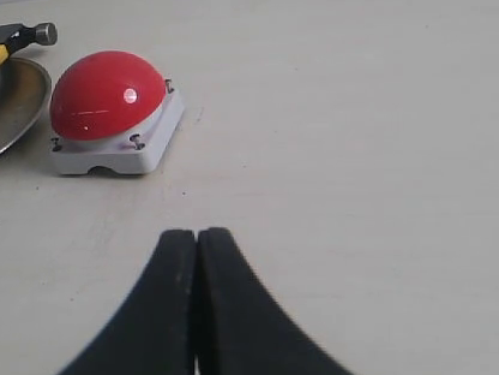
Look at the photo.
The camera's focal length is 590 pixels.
Can I get the width of the red button in mm? Answer in JSON.
Answer: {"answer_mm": 90}
